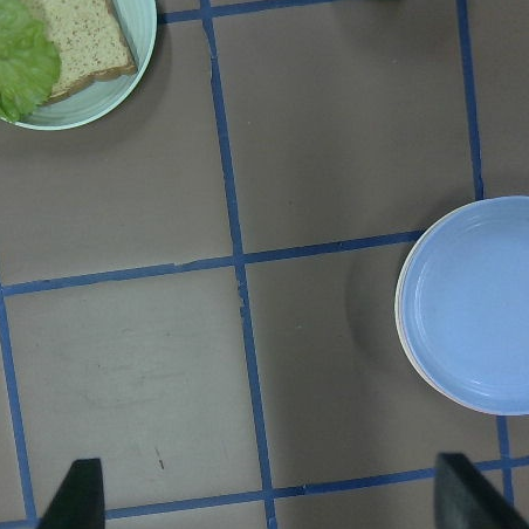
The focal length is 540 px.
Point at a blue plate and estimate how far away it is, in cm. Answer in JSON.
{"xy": [494, 301], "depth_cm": 53.2}
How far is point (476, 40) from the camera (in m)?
0.523
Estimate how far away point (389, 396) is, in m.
0.546
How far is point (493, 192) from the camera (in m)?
0.533
